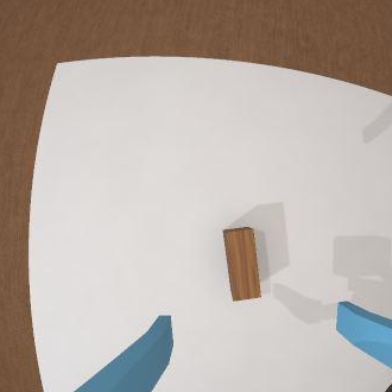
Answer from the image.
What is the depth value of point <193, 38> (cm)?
132.5 centimetres
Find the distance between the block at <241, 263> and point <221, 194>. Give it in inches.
3.7 inches
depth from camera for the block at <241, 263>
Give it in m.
0.287 metres
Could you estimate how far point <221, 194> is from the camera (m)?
0.344 metres
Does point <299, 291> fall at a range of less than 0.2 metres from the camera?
no
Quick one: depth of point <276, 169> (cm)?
34.1 centimetres
